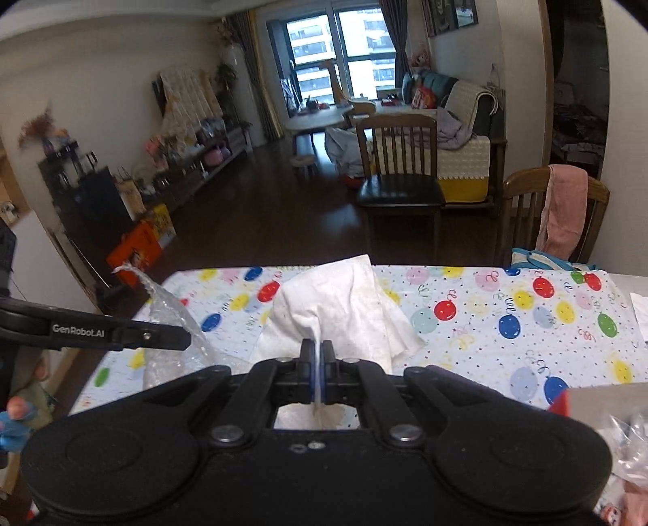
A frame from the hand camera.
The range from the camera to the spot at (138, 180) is 249 centimeters.
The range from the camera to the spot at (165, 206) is 245 centimeters.
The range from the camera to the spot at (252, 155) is 408 centimeters.
